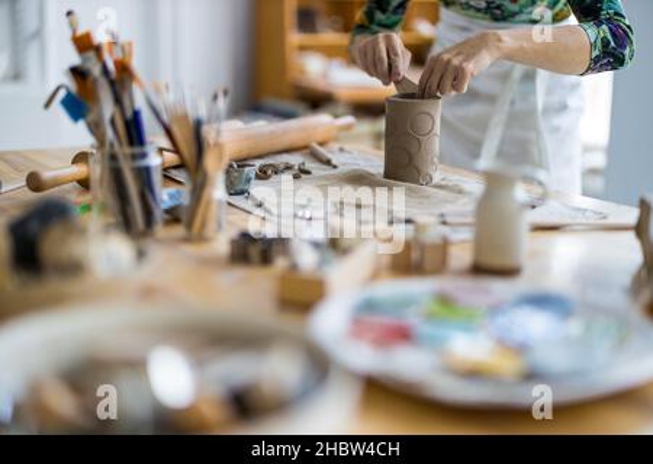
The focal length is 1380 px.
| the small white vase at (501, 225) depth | 149.2 cm |
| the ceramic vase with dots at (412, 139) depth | 186.4 cm |
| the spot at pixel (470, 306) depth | 137.0 cm |
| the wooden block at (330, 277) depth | 140.6 cm |
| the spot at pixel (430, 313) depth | 135.9 cm |
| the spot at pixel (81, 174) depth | 184.1 cm |
